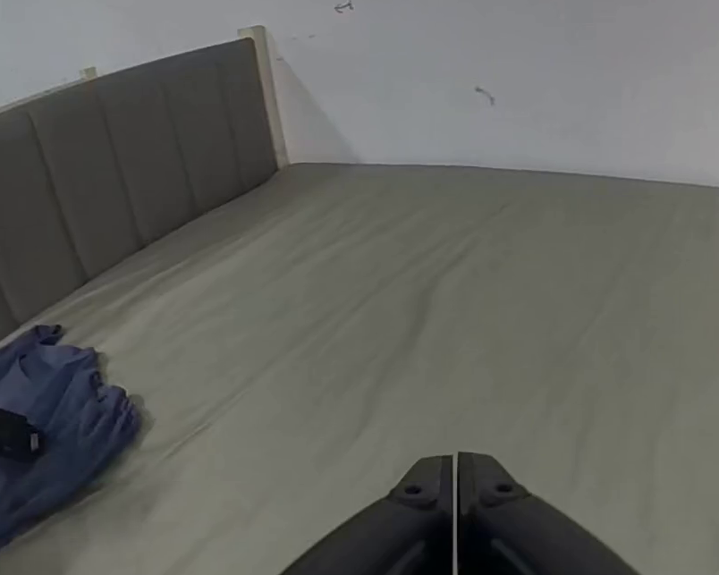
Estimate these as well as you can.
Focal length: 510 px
Comparing the spot at column 350, row 261 with the spot at column 284, row 2, the object at greater depth is the spot at column 284, row 2.
The depth gap between the spot at column 266, row 514 and the farther spot at column 342, row 170 is 32 inches.
The z-distance from the camera to the spot at column 592, row 478 is 15 inches.
